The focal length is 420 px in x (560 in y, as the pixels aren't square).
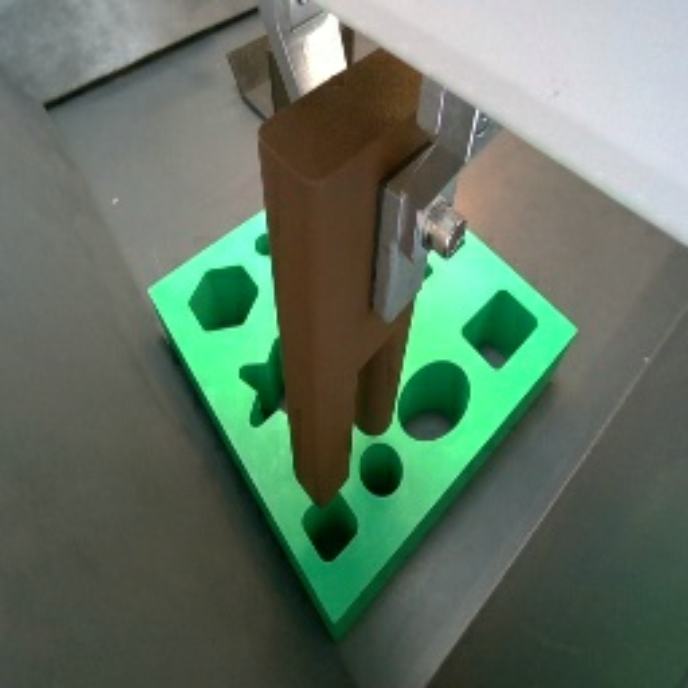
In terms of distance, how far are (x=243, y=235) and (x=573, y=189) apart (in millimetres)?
354

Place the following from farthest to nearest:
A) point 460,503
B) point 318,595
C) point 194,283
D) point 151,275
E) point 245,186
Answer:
point 245,186, point 151,275, point 194,283, point 460,503, point 318,595

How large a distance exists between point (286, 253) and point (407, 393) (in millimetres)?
185

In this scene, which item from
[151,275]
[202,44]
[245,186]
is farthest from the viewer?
[202,44]

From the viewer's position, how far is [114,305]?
34.1 centimetres

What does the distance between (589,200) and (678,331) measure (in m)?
0.14

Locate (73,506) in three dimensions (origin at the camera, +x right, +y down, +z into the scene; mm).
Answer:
(-127, 58, 201)

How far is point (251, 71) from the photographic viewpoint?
534 millimetres

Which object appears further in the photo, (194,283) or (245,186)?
(245,186)

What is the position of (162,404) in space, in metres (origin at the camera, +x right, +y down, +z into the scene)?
(-0.123, 0.031, 0.298)

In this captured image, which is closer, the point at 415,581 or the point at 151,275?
the point at 415,581

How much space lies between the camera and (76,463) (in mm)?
218

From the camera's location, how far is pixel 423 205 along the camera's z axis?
0.375ft

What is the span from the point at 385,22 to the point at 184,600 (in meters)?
0.21

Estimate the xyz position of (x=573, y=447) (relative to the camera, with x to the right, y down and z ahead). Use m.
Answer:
(0.179, 0.057, 0.315)

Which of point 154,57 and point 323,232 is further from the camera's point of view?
point 154,57

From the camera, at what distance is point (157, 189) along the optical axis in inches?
18.05

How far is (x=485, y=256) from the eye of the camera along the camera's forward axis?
33.7 cm

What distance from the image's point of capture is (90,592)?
180 millimetres

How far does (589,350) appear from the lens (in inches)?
13.98

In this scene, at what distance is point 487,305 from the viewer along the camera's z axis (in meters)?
0.32

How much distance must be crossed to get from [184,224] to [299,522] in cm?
28.9

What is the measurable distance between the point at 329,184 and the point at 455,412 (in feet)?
0.78
